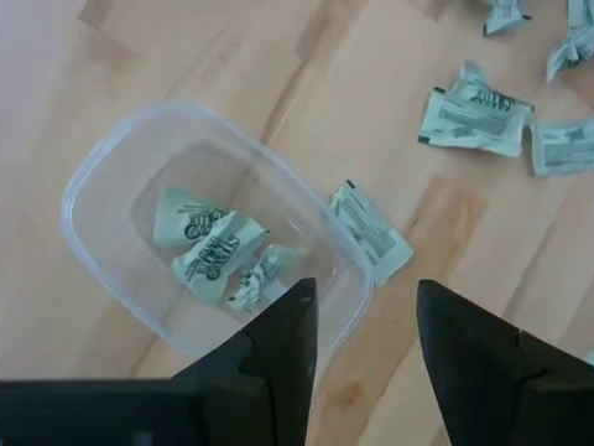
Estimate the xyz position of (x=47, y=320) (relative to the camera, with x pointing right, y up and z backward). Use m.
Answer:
(-0.139, -0.054, -0.235)

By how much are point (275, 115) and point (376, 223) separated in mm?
87

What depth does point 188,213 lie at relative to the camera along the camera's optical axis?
0.744 ft

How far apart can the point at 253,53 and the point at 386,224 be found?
0.127m

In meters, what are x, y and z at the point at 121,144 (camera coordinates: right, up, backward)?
(-0.097, 0.044, -0.233)

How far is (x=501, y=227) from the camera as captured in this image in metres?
0.245

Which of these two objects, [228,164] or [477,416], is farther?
[228,164]

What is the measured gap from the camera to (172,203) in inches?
8.95

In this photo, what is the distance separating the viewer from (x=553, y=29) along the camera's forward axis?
241 mm

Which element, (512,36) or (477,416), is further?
(512,36)

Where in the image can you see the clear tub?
(95,186)

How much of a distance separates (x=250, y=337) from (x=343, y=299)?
17.7cm

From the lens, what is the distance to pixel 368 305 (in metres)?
0.244

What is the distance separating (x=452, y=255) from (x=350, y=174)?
82 millimetres

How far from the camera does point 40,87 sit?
230mm

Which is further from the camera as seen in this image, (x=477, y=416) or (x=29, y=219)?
(x=29, y=219)

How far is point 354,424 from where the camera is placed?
24.7 centimetres

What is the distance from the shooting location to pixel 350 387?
0.806ft
